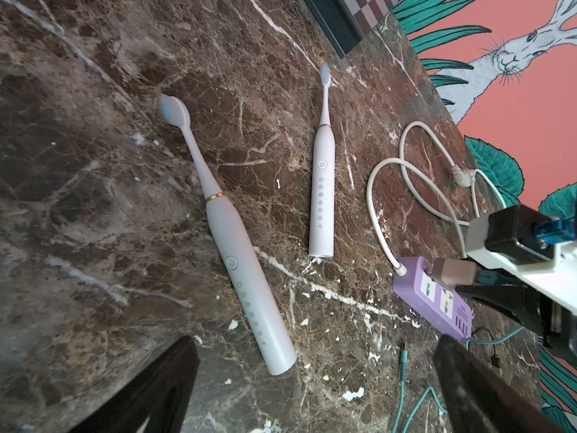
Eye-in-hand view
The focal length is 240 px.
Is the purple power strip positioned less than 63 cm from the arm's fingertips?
Yes.
